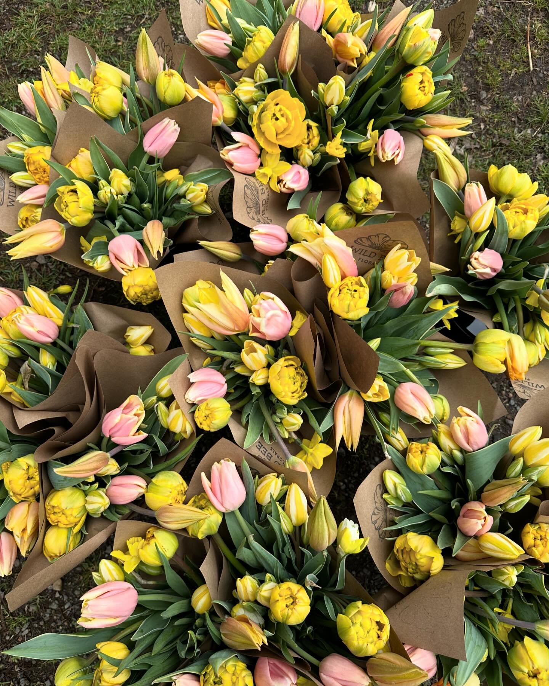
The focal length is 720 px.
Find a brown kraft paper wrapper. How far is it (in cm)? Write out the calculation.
Location: (97, 529)
Endpoints: (13, 609), (138, 358)
Apparent size = √((138 - 13)² + (609 - 358)²) = 280 px
Physical size ≈ 29.5 cm
Distance from the camera = focal length × physical size / apparent size = 720 × 29.5 / 280 = 75.9 cm
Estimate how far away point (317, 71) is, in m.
0.870
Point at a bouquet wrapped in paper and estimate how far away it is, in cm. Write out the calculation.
Location: (107, 466)
Endpoints: (12, 608), (181, 351)
Apparent size = √((181 - 12)² + (608 - 351)²) = 308 px
Physical size ≈ 32.1 cm
Distance from the camera = focal length × physical size / apparent size = 720 × 32.1 / 308 = 75.0 cm
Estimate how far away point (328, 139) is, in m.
0.865
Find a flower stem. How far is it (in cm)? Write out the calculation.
Location: (274, 428)
Endpoints: (259, 396), (289, 459)
Apparent size = √((289 - 259)² + (459 - 396)²) = 70 px
Physical size ≈ 7.5 cm
Distance from the camera = focal length × physical size / apparent size = 720 × 7.5 / 70 = 77.1 cm
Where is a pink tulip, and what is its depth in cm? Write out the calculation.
Location: (349, 418)
Endpoints: (347, 447), (350, 389)
Apparent size = √((350 - 347)² + (447 - 389)²) = 58 px
Physical size ≈ 6.2 cm
Distance from the camera = focal length × physical size / apparent size = 720 × 6.2 / 58 = 77.0 cm
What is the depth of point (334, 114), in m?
0.834
